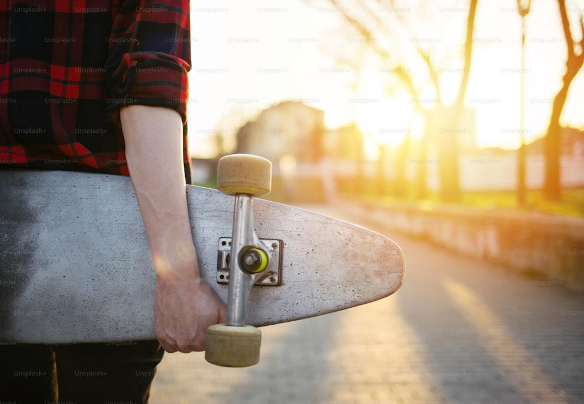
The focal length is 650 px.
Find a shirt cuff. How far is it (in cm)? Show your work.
Position in the image: (149, 83)
Opposite edges: (110, 84), (188, 81)
Size in the image = √((188 - 110)² + (84 - 81)²) = 78 px
Actual size ≈ 8.5 cm
Distance = focal length · actual size / size in the image = 650 · 8.5 / 78 = 70.8 cm
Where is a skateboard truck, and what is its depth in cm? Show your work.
Position in the image: (242, 261)
Opposite edges: (233, 366), (249, 154)
Size in the image = √((249 - 233)² + (366 - 154)²) = 213 px
Actual size ≈ 22.1 cm
Distance = focal length · actual size / size in the image = 650 · 22.1 / 213 = 67.4 cm
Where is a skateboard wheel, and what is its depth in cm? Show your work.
Position in the image: (232, 345)
Opposite edges: (205, 344), (259, 345)
Size in the image = √((259 - 205)² + (345 - 344)²) = 54 px
Actual size ≈ 5.4 cm
Distance = focal length · actual size / size in the image = 650 · 5.4 / 54 = 65.0 cm
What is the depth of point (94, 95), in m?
0.76
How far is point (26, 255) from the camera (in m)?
0.77
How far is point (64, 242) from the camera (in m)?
0.78
